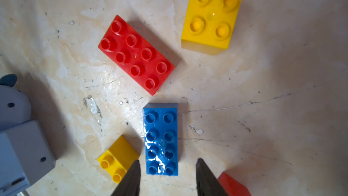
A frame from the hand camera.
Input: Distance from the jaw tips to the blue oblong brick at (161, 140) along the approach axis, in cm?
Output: Approximately 2.8 centimeters.
